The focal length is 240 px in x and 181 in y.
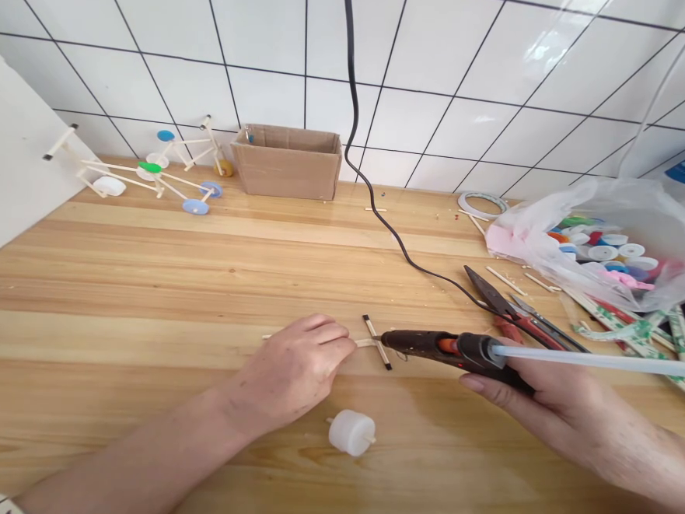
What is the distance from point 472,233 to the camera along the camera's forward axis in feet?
1.346

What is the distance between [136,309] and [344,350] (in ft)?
0.743

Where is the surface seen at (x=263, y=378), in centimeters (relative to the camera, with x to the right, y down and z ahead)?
(-5.6, 11.5, 17.0)

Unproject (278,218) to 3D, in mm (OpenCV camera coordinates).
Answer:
(-100, -80, 377)

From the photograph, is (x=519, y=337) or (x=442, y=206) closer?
(x=519, y=337)

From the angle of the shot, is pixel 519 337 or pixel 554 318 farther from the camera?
pixel 554 318

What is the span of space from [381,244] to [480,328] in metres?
0.188

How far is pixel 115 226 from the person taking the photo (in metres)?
0.321

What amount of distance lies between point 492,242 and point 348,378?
327 mm

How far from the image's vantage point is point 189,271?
289 mm

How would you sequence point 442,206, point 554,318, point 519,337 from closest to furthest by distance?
point 519,337 → point 554,318 → point 442,206

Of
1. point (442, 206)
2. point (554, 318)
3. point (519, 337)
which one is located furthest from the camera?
point (442, 206)

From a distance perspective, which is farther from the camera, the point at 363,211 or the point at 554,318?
the point at 363,211

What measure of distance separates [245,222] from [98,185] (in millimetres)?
206

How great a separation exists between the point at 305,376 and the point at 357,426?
0.070 metres

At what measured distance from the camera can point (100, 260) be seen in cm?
28.1

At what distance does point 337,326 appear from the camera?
0.708ft

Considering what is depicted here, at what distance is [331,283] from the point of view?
30.3 centimetres

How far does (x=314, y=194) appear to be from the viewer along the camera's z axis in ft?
1.329

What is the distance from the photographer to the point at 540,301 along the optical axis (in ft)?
1.075

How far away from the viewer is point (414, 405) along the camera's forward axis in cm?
21.6

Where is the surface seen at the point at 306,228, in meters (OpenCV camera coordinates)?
(-0.054, -0.057, 0.365)

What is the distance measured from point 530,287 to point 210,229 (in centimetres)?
46.1
